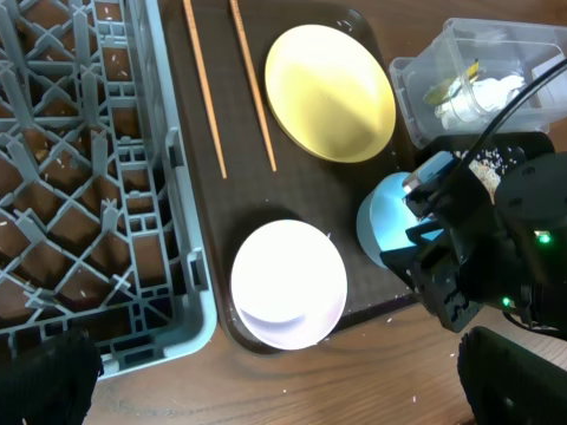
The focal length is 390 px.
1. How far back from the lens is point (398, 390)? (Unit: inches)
It's about 17.4 inches away.
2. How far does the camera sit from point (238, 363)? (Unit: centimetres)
I'd estimate 37.1 centimetres.
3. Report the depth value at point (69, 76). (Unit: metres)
Its depth is about 0.343 metres.
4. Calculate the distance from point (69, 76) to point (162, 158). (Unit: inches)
About 4.8 inches.
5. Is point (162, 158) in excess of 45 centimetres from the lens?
nope
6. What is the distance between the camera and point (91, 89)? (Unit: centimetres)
Its depth is about 29.4 centimetres.
